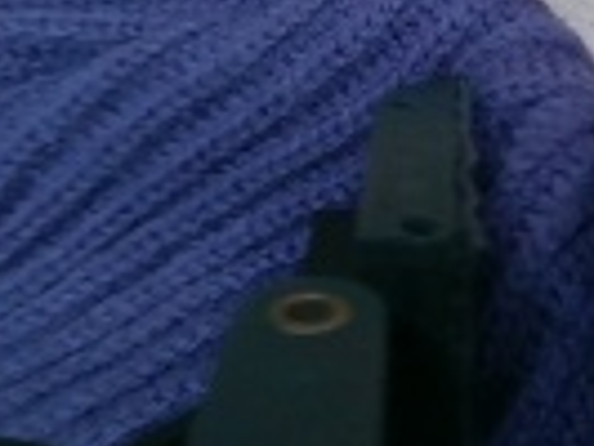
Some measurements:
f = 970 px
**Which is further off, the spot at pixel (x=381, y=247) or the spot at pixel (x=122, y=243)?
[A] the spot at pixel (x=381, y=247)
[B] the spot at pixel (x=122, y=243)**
[B]

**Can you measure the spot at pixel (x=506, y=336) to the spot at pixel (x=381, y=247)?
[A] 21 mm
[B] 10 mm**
[A]

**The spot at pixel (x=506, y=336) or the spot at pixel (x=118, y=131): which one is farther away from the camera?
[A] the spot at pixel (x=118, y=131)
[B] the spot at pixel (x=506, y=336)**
[A]

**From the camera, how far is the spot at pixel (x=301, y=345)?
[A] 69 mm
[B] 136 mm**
[A]

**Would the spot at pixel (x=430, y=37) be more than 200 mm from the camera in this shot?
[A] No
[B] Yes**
[A]

